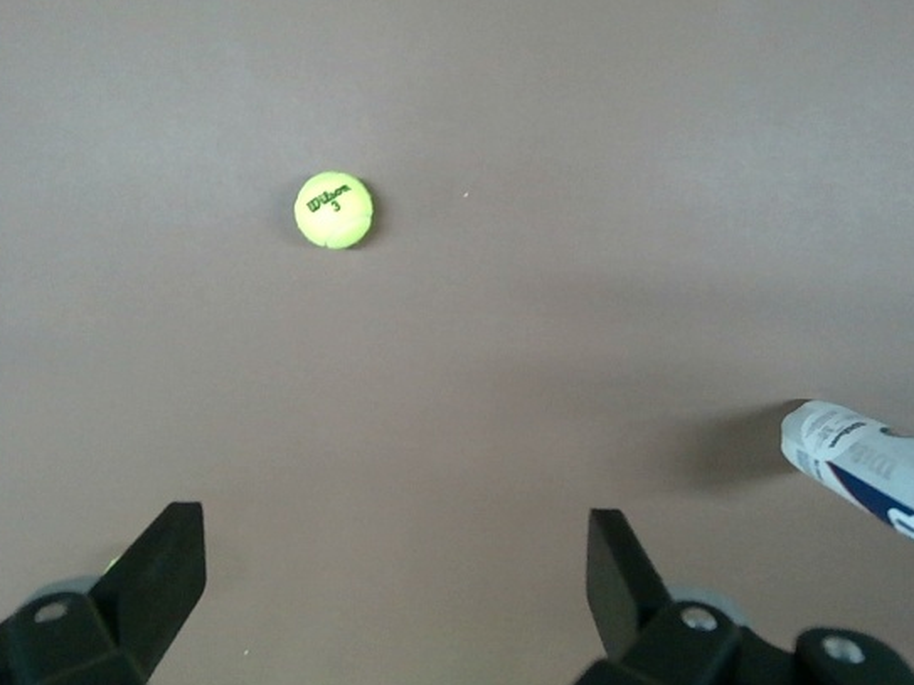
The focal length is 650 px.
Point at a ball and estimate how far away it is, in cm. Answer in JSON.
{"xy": [334, 207], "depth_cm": 56.8}
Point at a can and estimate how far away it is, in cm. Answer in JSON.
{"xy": [906, 480], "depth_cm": 49.6}
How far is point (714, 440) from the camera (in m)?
0.659
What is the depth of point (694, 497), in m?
0.667
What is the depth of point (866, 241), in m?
0.633
